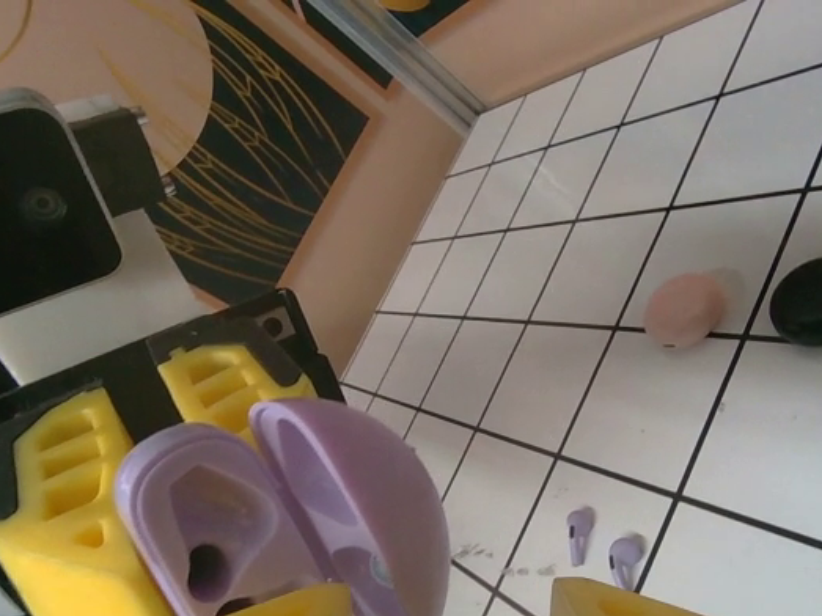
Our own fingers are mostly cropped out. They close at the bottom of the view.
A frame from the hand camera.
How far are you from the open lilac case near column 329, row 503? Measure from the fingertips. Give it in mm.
The open lilac case near column 329, row 503 is 29 millimeters away.
